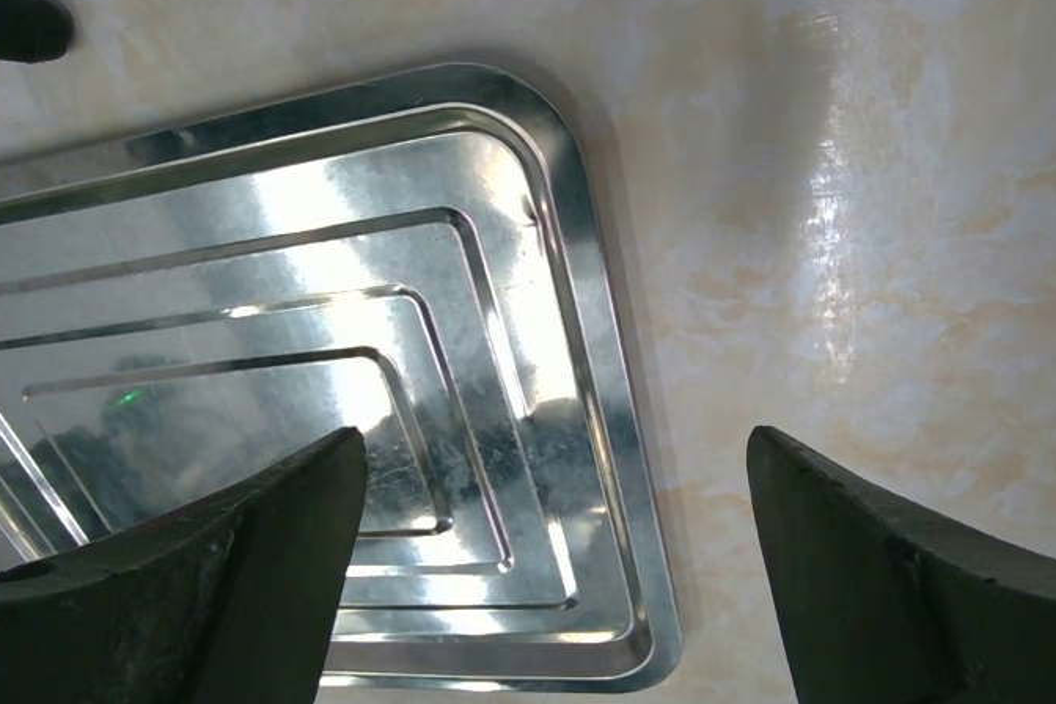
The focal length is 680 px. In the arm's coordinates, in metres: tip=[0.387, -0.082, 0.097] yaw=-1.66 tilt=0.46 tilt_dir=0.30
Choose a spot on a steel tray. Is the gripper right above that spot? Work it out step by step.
Steel tray: pixel (209, 289)
Where the gripper would land: (601, 314)
Gap right in the picture ≈ -0.143 m
Gap up in the picture ≈ -0.006 m, after correcting for the viewing angle (in raw pixels, the point is above the landing spot)
Picture right, in the arm's axes = (cos(yaw), sin(yaw)) = (cos(-1.66), sin(-1.66)) = (-0.089, -0.996)
Picture up, in the arm's axes = (-sin(yaw), cos(yaw)) = (0.996, -0.089)
Move = gap right × picture right + gap up × picture up = -0.143 × (-0.089, -0.996) + (-0.006) × (0.996, -0.089) = (0.007, 0.143) m
Goal = tip + move = (0.387, -0.082) + (0.007, 0.143) = (0.394, 0.061) m
Distance to move = √(0.007² + 0.143²) = 0.143 m
Lined up (within 0.02 m)? 0.143 ≥ 0.02, so no
